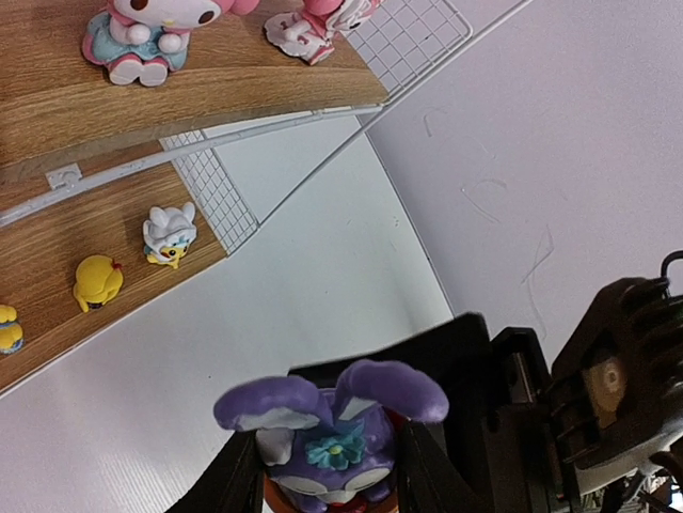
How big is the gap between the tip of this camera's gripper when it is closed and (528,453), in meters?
0.071

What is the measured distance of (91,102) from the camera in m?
0.083

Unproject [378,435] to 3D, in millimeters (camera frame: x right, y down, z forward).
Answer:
(11, 44, 79)

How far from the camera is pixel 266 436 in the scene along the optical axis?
7.8 centimetres

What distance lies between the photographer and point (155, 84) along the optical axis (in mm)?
99

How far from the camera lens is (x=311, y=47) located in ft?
0.513

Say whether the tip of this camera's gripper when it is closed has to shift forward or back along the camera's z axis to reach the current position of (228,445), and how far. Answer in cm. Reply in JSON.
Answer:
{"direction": "back", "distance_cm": 1.8}

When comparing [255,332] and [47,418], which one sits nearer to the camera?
[47,418]

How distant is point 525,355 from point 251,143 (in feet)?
1.459

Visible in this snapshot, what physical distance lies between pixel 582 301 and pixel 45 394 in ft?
2.446

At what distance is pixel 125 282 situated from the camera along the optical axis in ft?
0.949

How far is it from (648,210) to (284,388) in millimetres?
651

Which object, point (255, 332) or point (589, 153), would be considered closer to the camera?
point (255, 332)

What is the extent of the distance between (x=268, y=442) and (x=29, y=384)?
0.266 metres

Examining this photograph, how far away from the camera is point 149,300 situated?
0.307 metres

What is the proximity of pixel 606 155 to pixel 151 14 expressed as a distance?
25.49 inches

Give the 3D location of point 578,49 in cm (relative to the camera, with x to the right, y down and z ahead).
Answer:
(42.4, -34.3, 45.7)

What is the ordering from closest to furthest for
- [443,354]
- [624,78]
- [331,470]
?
[331,470]
[443,354]
[624,78]

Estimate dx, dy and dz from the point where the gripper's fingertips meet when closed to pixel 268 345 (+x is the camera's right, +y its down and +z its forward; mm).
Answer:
(-67, 49, 283)

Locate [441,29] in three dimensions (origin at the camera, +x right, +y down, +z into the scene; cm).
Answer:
(21.9, -44.1, 61.3)

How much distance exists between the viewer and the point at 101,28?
0.258 feet

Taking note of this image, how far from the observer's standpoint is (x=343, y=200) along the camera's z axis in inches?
22.46

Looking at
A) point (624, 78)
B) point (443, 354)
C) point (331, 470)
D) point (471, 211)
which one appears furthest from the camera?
point (471, 211)

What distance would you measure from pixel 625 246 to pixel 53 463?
78.2 centimetres

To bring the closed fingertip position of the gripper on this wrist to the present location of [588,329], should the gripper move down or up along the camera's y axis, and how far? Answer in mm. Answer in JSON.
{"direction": "up", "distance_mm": 32}

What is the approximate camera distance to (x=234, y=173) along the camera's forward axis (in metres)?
0.444

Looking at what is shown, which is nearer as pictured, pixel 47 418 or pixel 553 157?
pixel 47 418
